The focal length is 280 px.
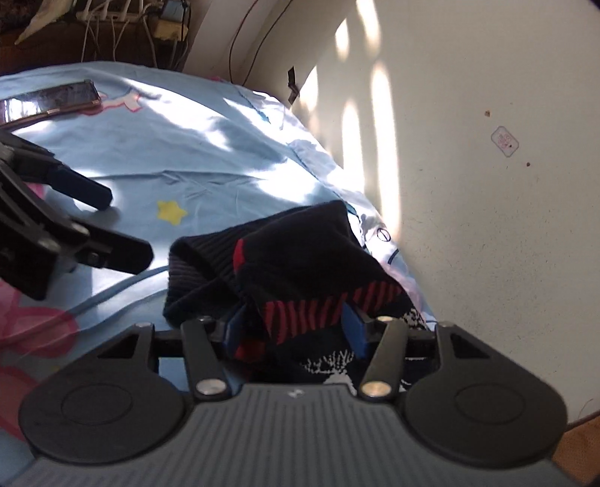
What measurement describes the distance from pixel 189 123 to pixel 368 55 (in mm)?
305

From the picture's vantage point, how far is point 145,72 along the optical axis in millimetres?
383

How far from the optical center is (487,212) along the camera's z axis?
0.954ft

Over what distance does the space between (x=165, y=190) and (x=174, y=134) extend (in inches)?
4.22

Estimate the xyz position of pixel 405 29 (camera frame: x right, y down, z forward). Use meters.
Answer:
(0.173, -0.324, 0.312)

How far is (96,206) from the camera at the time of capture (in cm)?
19.2

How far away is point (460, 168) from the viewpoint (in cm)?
31.0

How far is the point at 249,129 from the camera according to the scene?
0.39 m

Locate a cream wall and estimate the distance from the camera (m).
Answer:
(487, 187), 0.285 m

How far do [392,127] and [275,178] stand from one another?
19.8cm

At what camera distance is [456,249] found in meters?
0.33

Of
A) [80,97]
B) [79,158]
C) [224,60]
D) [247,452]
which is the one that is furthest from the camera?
[224,60]

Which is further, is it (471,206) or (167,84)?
(167,84)

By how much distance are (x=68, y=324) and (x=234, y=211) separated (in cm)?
18.9

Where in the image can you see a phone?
(49, 99)

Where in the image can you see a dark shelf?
[112, 22]

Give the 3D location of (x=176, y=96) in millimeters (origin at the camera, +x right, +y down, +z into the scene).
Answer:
(-177, -219, 357)

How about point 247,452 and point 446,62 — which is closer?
point 247,452

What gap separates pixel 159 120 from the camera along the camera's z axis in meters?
0.32

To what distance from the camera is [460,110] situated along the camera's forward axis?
0.29 metres
